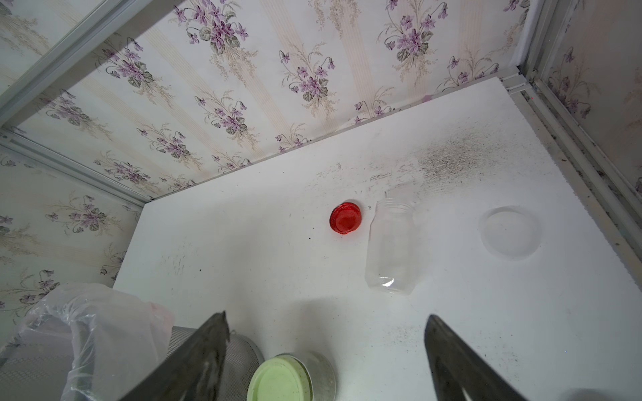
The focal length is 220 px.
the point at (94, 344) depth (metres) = 0.200
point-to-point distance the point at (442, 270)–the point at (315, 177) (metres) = 0.317
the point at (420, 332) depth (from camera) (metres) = 0.325
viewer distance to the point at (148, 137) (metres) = 0.621
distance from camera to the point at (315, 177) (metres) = 0.538
